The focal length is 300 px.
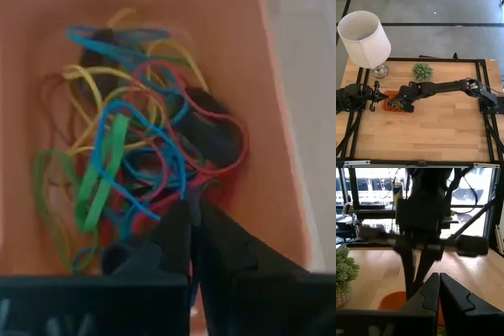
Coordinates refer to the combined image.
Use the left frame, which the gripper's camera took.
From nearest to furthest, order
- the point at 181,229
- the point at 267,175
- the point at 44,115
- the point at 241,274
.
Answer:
the point at 241,274
the point at 181,229
the point at 267,175
the point at 44,115

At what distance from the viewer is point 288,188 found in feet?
0.46

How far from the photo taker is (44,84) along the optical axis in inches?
7.94

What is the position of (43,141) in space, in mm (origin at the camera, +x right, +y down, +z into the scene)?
(-84, -18, 199)

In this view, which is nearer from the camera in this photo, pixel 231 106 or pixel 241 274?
pixel 241 274

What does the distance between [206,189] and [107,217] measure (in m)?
0.06

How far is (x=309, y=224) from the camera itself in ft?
0.70

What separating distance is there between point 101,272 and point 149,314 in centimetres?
16.2

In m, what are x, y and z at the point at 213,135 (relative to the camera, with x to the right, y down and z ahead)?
(0.026, -0.019, 0.178)

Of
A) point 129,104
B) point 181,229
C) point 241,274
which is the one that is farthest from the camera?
point 129,104

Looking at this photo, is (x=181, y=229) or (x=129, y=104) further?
(x=129, y=104)

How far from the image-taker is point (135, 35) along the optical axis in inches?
8.16

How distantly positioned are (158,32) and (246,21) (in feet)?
0.25

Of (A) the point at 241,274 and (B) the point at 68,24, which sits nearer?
(A) the point at 241,274

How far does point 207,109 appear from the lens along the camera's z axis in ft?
0.60

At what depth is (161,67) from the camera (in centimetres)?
19.6

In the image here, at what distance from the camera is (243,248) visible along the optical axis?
0.234 feet

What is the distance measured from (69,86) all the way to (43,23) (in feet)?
0.14

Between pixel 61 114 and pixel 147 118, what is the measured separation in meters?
0.07

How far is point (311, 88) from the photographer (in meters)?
0.23

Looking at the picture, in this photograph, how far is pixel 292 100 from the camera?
23.0cm

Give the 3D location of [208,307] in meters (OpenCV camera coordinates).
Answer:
(0.010, 0.034, 0.075)
